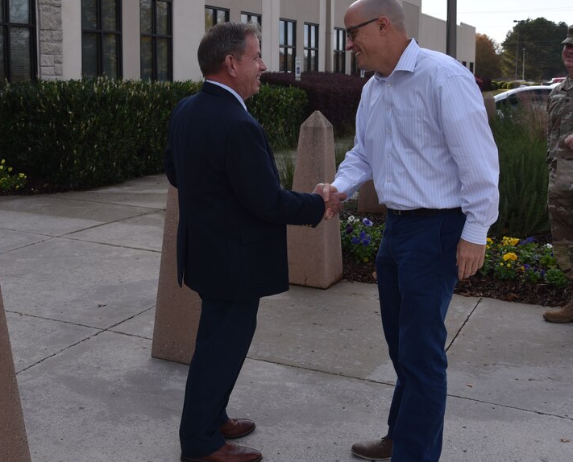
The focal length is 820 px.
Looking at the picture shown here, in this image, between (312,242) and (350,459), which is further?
(312,242)

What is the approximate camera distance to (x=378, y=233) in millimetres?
7252

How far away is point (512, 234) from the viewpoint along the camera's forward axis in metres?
7.57

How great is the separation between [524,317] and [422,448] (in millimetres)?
2708

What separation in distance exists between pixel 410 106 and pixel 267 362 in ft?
6.88

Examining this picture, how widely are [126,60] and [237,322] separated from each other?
13163mm

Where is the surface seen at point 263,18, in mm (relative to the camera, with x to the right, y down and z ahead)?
(-627, -5700, 21886)

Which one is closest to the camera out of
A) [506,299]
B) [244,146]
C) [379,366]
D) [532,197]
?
[244,146]

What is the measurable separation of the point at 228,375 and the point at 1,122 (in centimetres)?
838

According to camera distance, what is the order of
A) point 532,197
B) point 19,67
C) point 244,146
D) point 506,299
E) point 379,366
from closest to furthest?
point 244,146 < point 379,366 < point 506,299 < point 532,197 < point 19,67

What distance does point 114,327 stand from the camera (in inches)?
209

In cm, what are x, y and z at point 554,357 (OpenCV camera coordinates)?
(159, 75, 485)

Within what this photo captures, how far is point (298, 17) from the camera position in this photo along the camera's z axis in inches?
959

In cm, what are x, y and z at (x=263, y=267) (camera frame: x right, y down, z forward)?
(-9, 15, 331)

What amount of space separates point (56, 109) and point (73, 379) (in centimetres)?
673

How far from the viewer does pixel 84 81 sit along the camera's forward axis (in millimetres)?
12059

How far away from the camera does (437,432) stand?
3202 millimetres

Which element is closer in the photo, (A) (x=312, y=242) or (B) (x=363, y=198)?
(A) (x=312, y=242)

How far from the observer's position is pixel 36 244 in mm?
7582

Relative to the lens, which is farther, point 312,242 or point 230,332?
point 312,242

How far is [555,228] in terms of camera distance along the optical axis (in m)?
5.55

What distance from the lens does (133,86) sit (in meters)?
12.1

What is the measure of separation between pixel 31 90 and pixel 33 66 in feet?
9.54
